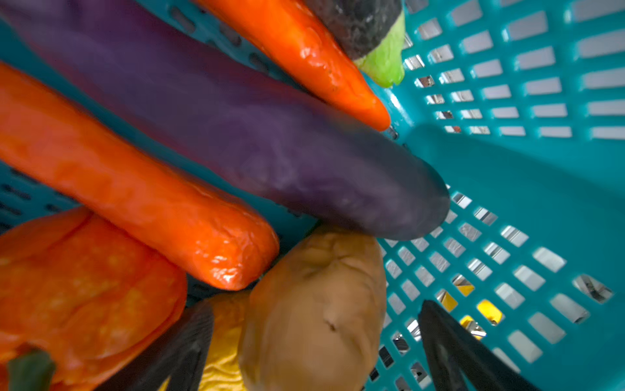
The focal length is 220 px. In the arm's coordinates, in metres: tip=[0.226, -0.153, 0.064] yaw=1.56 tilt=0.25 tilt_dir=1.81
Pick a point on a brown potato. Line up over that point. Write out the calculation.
Brown potato: at (314, 314)
Spot straight below the gripper: (294, 240)
Offset right in the picture ~ -0.003 m
Offset up in the picture ~ 0.019 m, ignoring height (the point only appears below the landing spot because of the viewpoint)
Picture right, in the arm's axes = (cos(yaw), sin(yaw)) = (cos(1.56), sin(1.56)) = (0.011, 1.000)
Picture up, in the arm's axes = (-sin(yaw), cos(yaw)) = (-1.000, 0.011)
Move = offset right * picture right + offset up * picture up = -0.003 * (0.011, 1.000) + 0.019 * (-1.000, 0.011) = (-0.019, -0.003) m
Target = tip + move = (0.226, -0.153) + (-0.019, -0.003) = (0.207, -0.156) m
Length of the move = sqrt((-0.019)**2 + (-0.003)**2) = 0.019 m
Lined up before moving (within 0.02 m)? 0.019 < 0.02, so yes
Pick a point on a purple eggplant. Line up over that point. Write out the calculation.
Purple eggplant: at (270, 145)
Spot straight below the gripper: (294, 240)
Offset right in the picture ~ -0.012 m
Offset up in the picture ~ 0.068 m
Picture right, in the arm's axes = (cos(yaw), sin(yaw)) = (cos(1.56), sin(1.56)) = (0.011, 1.000)
Picture up, in the arm's axes = (-sin(yaw), cos(yaw)) = (-1.000, 0.011)
Move = offset right * picture right + offset up * picture up = -0.012 * (0.011, 1.000) + 0.068 * (-1.000, 0.011) = (-0.068, -0.011) m
Target = tip + move = (0.226, -0.153) + (-0.068, -0.011) = (0.158, -0.164) m
Length of the move = sqrt((-0.068)**2 + (-0.011)**2) = 0.069 m
Lined up before moving (within 0.02 m)? 0.069 >= 0.02, so no
